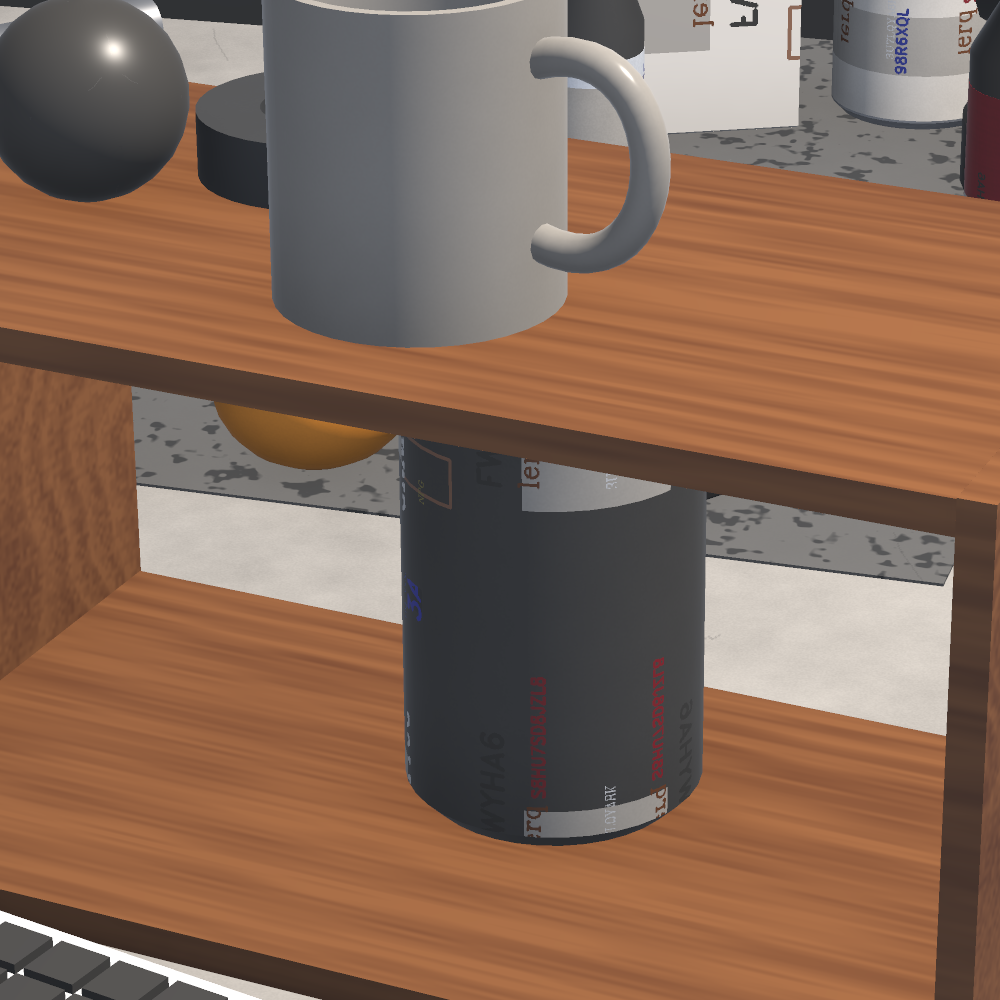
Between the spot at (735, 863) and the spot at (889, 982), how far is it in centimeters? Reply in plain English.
I get 7.3 centimeters.
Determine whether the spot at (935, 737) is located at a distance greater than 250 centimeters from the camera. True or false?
False.
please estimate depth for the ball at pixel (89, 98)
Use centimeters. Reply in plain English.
Roughly 103.9 centimeters.
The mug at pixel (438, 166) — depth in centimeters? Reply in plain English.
95.7 centimeters.
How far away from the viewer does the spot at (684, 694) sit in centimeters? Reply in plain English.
About 108.1 centimeters.
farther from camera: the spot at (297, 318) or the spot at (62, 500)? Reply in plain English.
The spot at (62, 500) is further away.
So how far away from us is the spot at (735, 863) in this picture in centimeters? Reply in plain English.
Looks like 107.5 centimeters.
